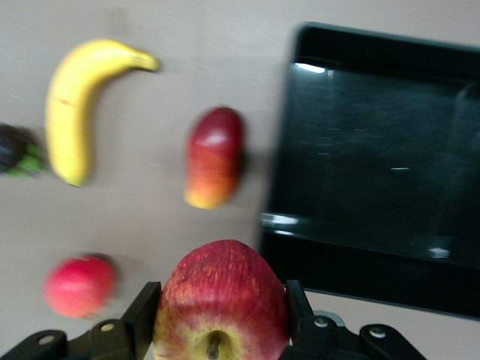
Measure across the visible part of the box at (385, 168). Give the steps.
Real size ≈ 24.0 cm
Edge pixels: (365, 299), (405, 39)
Size in the image = √((405 − 365)² + (299 − 39)²) = 263 px
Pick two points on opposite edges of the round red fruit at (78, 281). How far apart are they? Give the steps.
Real size ≈ 7.7 cm
Edge pixels: (62, 263), (101, 307)
Size in the image = √((101 − 62)² + (307 − 263)²) = 59 px
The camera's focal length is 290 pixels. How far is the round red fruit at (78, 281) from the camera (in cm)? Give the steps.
Distance = focal length × real size / size in the image = 290 × 7.7 / 59 = 37.8 cm
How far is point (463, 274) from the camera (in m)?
0.356
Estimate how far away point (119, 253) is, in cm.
41.3
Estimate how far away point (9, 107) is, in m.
0.368
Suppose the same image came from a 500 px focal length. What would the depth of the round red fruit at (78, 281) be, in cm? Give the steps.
Distance = focal length × real size / size in the image = 500 × 7.7 / 59 = 65.3 cm
